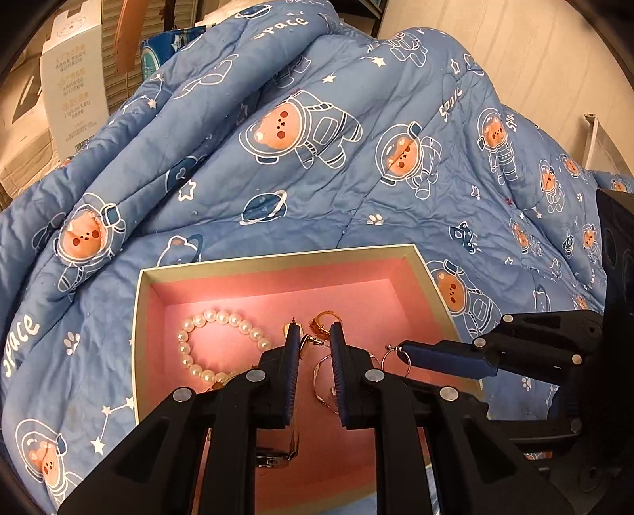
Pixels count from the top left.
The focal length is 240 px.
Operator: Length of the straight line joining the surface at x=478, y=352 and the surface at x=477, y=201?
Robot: 30.2 cm.
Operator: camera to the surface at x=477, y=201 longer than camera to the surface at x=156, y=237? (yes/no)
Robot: Yes.
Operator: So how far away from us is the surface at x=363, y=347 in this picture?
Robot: 17.4 cm.
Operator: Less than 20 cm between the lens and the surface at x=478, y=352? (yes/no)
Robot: Yes.
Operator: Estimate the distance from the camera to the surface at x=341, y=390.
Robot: 7.5 cm.
